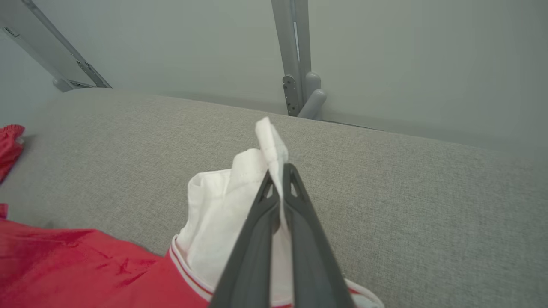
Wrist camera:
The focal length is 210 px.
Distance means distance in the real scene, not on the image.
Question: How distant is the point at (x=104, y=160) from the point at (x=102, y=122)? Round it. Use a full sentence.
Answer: Measured in 3D, the distance from the point at (x=102, y=122) to the point at (x=104, y=160) is 4 in.

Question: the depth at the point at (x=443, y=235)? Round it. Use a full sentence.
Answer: Relative to the camera, the point at (x=443, y=235) sits at a depth of 6 in.

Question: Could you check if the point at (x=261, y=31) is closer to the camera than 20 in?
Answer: yes

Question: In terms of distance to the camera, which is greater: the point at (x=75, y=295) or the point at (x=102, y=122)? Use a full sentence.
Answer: Of the point at (x=75, y=295) and the point at (x=102, y=122), the one sitting further away is the point at (x=102, y=122).

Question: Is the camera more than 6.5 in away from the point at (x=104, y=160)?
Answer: yes

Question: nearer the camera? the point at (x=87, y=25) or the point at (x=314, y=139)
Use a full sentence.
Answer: Depth-wise, of the point at (x=87, y=25) and the point at (x=314, y=139), the nearer is the point at (x=314, y=139).

